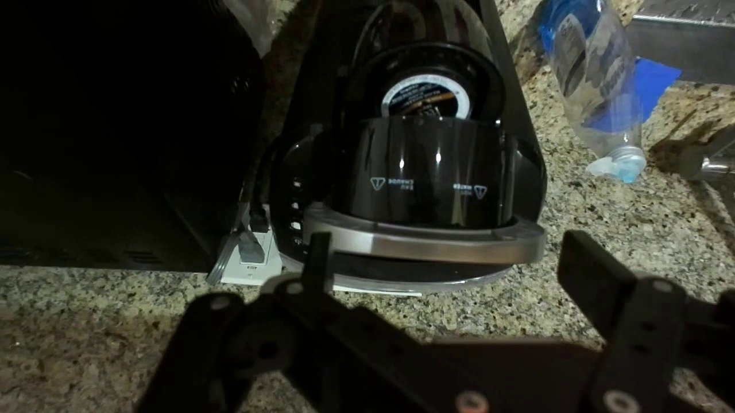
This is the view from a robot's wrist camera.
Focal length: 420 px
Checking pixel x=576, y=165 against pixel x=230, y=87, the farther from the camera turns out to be pixel x=576, y=165.
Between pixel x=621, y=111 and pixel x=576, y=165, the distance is 11.8 inches.
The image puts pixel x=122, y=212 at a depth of 12.6 inches.
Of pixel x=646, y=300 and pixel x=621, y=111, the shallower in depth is pixel x=646, y=300.
